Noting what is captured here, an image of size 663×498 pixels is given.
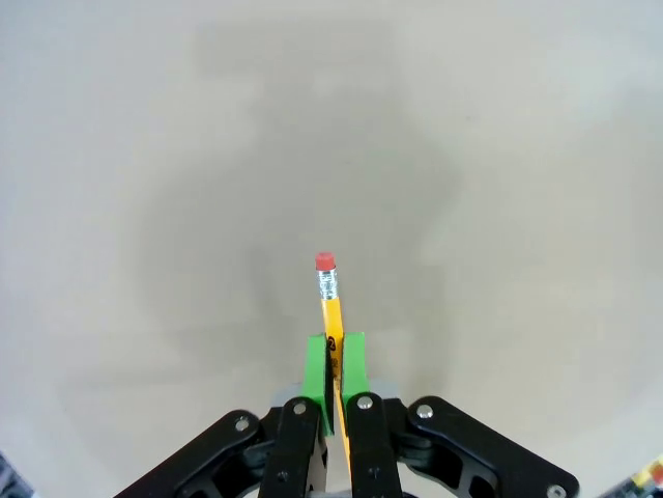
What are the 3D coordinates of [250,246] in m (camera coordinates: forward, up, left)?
(0.164, 0.004, 0.037)

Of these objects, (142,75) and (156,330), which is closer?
(142,75)

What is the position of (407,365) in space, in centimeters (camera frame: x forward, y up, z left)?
(19.5, -5.9, -4.0)

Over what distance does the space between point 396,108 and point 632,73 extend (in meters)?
0.14

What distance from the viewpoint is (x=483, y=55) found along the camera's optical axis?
0.457 feet

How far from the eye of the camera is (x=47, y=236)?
0.15m

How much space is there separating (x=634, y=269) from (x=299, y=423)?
0.740 feet

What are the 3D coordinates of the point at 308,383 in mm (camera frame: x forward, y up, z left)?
(122, -43, 9)

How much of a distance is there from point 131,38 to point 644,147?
10.73 inches

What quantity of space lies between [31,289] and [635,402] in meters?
0.46

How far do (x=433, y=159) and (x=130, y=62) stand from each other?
5.50 inches

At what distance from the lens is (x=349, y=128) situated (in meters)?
0.15

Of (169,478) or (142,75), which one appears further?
(142,75)

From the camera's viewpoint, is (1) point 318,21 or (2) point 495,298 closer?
(1) point 318,21

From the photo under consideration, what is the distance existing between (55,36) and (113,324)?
5.91 inches

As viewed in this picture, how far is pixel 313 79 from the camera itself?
0.460 feet

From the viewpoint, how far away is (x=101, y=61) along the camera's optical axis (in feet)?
0.42

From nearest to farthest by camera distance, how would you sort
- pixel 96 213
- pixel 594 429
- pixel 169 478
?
pixel 169 478 → pixel 96 213 → pixel 594 429

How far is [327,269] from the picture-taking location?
141mm

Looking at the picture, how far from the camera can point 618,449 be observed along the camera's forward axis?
26.8cm

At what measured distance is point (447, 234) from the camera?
6.66 inches

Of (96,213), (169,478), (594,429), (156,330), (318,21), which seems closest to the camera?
(169,478)

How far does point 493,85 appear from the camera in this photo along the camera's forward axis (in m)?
0.14
